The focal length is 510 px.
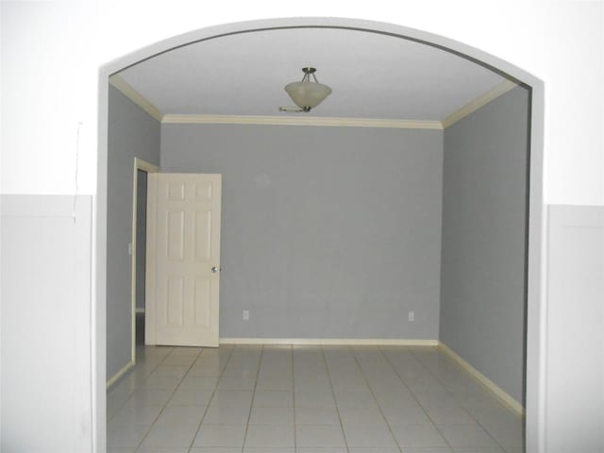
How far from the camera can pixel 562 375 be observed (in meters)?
2.58

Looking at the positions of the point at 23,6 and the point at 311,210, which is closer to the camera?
the point at 23,6

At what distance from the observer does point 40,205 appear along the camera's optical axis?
8.29 feet

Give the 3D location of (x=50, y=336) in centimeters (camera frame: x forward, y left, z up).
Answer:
(253, 125, -55)

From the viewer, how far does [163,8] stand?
2520 millimetres

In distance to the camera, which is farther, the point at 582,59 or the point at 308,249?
the point at 308,249

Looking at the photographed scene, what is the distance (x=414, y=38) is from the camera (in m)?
2.67

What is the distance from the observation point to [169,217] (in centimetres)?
608

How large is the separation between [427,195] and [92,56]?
15.4 feet

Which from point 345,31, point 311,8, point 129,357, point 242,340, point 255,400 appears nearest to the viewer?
point 311,8

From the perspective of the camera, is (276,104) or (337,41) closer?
(337,41)

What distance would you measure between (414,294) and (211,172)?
2.97 meters

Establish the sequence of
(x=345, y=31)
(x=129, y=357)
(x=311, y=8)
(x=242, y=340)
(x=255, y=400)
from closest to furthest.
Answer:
(x=311, y=8) → (x=345, y=31) → (x=255, y=400) → (x=129, y=357) → (x=242, y=340)

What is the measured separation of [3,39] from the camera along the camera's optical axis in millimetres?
2525

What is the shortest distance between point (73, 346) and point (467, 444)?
8.68 feet

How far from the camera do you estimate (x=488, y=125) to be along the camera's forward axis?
4.95 meters

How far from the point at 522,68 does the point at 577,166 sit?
0.57 metres

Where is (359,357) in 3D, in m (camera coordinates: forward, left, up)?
(5.80, -0.65, -1.49)

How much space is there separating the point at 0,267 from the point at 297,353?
3.92 metres

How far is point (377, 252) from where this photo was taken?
639 cm

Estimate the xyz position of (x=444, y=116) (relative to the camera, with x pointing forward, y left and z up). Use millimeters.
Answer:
(6023, -1694, 1303)

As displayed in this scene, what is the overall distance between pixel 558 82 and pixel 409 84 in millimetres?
2282

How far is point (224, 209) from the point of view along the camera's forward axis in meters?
6.32
